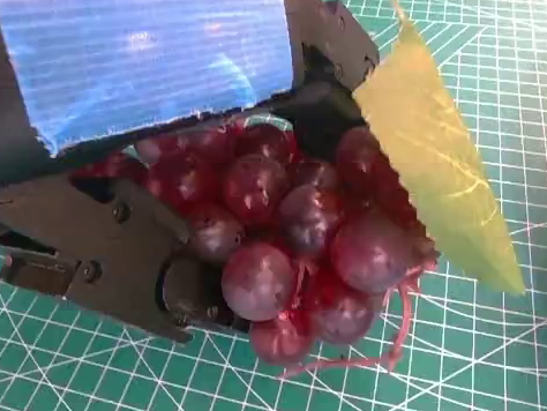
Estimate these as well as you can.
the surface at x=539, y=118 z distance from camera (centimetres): 23
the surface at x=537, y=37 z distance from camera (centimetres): 28
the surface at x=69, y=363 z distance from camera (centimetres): 17
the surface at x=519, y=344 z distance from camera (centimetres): 16
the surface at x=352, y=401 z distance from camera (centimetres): 15
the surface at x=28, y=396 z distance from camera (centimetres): 16
